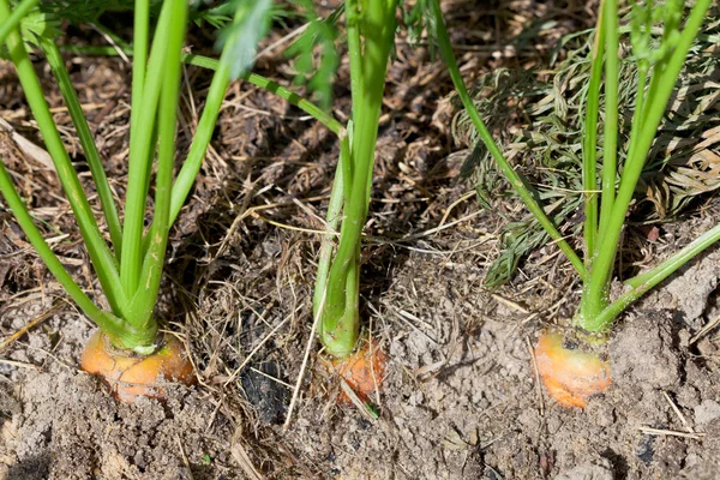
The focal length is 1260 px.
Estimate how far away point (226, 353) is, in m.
0.477
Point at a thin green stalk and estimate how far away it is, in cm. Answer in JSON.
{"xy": [245, 77], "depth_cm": 41.6}
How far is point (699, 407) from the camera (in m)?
0.452
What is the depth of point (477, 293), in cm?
48.3
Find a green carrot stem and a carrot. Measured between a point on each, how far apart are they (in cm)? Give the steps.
Green carrot stem: at (85, 141), depth ≈ 43.2 cm
Carrot: at (137, 367), depth ≈ 45.8 cm
Difference in the image plane ≈ 8.2 cm
Depth difference = 45.8 - 43.2 = 2.6 cm
Distance = √(difference in the image plane² + depth difference²) = √(8.2² + 2.6²) = 8.6 cm
